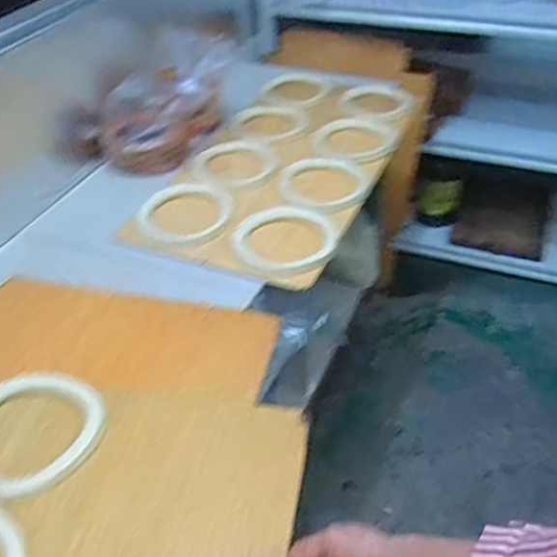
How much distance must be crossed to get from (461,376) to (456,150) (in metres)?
0.776

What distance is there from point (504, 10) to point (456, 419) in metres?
1.256

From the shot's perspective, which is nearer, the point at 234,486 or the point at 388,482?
the point at 234,486

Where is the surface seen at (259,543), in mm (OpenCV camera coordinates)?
(-22, 300, 662)

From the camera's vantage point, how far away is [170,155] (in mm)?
1280

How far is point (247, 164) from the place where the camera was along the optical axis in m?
1.323

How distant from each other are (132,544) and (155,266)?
512 millimetres

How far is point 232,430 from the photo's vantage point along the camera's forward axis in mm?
797

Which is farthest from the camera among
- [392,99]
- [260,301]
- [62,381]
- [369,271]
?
[369,271]

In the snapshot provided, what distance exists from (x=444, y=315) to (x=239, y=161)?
106.7 cm

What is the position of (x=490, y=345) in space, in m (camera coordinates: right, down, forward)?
(0.717, 0.228, 1.980)

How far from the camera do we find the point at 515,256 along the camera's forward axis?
222.4cm

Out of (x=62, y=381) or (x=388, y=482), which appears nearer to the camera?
(x=62, y=381)

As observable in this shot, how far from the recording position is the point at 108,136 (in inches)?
52.18

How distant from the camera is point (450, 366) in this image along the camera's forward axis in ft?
6.007

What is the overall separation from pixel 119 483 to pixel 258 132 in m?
0.941

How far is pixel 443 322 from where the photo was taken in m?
2.023

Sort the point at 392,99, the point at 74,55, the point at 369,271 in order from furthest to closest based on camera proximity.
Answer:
the point at 369,271
the point at 392,99
the point at 74,55

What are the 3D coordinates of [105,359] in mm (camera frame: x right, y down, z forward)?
(-278, 130, 942)

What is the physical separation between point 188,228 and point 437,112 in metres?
1.561

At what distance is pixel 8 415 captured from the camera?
0.848 meters

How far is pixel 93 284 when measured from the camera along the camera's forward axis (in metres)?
1.076
